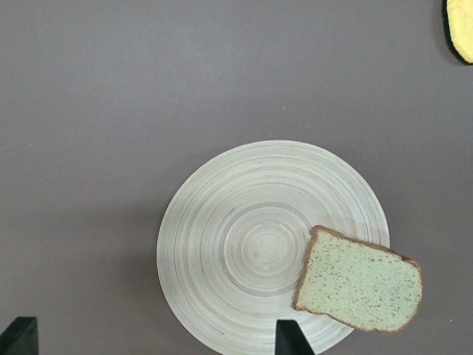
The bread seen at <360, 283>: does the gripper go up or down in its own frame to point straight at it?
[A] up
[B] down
B

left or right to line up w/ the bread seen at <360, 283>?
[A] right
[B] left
A

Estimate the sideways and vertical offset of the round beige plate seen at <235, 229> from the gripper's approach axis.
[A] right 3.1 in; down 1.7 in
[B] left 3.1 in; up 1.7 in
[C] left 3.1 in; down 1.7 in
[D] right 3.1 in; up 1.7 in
A

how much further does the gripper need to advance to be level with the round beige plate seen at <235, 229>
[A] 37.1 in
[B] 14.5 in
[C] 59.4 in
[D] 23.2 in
B

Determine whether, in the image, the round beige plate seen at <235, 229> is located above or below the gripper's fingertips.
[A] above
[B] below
A

